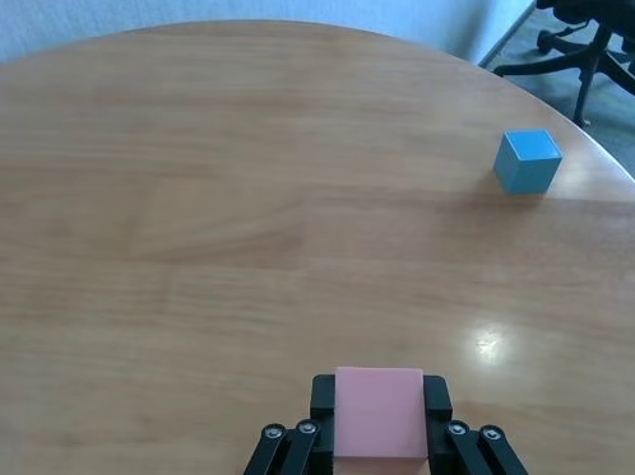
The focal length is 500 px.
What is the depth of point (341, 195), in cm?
33.7
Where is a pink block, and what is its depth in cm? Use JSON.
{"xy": [380, 423], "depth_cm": 15.6}
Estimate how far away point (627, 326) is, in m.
0.276
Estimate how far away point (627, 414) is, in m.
0.244
